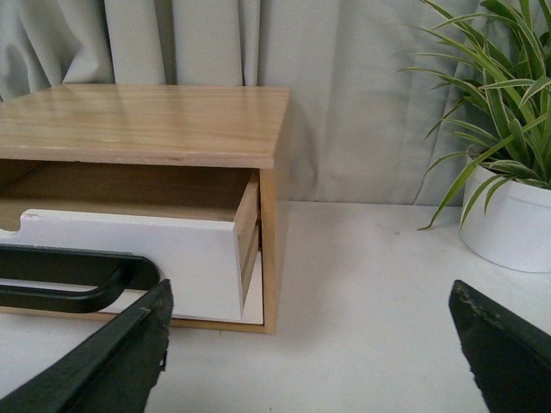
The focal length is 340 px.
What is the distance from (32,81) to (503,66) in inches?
25.55

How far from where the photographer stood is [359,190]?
0.60 metres

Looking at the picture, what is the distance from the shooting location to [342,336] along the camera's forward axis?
0.37 meters

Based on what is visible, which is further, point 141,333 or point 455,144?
point 455,144

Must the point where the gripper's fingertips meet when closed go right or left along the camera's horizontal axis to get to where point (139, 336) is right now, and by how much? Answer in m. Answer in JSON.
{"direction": "left", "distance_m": 0.040}

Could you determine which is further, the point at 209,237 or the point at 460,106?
the point at 460,106

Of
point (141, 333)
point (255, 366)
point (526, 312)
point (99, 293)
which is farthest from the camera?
point (526, 312)

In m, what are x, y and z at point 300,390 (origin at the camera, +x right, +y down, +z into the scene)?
(0.023, 0.168, 0.319)

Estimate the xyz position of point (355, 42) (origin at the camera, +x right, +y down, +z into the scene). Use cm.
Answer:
(11.1, -23.6, 47.9)

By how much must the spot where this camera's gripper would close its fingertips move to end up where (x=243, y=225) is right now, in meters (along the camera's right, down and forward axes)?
(-0.030, -0.012, 0.131)

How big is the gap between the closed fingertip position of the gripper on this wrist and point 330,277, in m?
0.37

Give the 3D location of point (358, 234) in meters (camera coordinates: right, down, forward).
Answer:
(0.129, 0.037, 0.537)

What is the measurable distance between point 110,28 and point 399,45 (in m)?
0.40

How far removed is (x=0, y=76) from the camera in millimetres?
506

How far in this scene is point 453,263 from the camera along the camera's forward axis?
1.573 ft

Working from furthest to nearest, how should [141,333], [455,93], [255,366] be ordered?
[455,93], [255,366], [141,333]

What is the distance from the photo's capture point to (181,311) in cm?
24.1

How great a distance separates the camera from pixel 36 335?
37.1 cm

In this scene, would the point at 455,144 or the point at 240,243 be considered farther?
the point at 455,144

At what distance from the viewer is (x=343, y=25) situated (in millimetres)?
465

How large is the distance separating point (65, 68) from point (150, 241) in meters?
0.45

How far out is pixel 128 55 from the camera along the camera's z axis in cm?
48.8

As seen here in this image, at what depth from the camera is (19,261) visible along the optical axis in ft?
0.74

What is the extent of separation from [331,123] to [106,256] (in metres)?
0.41

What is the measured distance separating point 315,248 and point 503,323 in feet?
1.42

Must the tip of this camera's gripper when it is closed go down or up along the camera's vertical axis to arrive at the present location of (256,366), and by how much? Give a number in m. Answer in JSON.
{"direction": "down", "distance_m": 0.133}

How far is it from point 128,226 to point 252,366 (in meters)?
0.21
